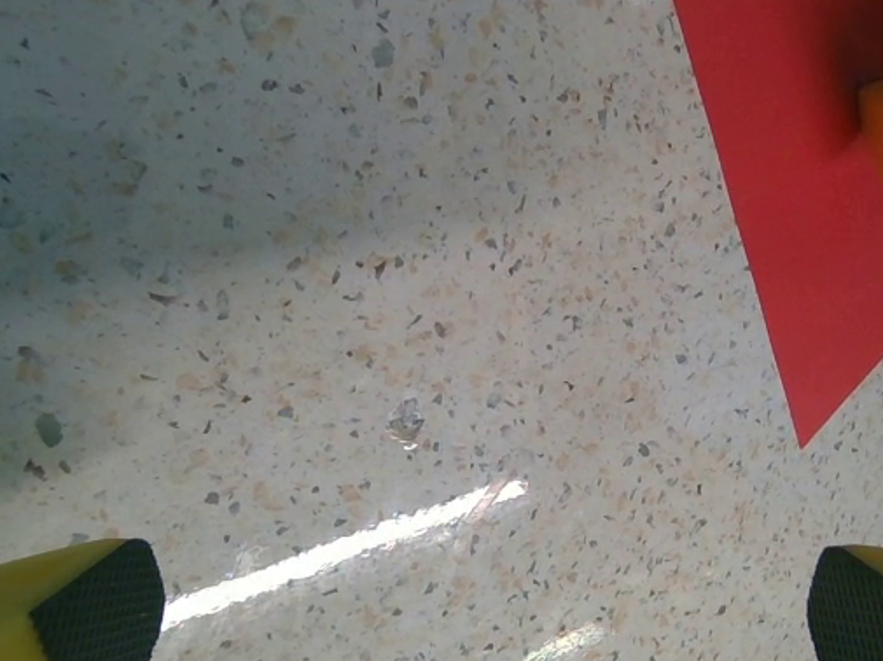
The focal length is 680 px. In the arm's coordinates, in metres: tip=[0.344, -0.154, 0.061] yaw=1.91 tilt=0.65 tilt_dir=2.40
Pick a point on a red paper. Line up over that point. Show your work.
Red paper: at (801, 2)
Going straight down, the gripper lands at: (342, 460)
Offset right in the picture ~ 0.135 m
Offset up in the picture ~ 0.103 m
Picture right, in the arm's axes = (cos(yaw), sin(yaw)) = (cos(1.91), sin(1.91)) = (-0.333, 0.943)
Picture up, in the arm's axes = (-sin(yaw), cos(yaw)) = (-0.943, -0.333)
Move = offset right * picture right + offset up * picture up = 0.135 * (-0.333, 0.943) + 0.103 * (-0.943, -0.333) = (-0.142, 0.093) m
Goal = tip + move = (0.344, -0.154) + (-0.142, 0.093) = (0.202, -0.061) m
Distance to move = sqrt((-0.142)**2 + 0.093**2) = 0.170 m
Already lined up (within 0.02 m)? 0.170 >= 0.02, so no
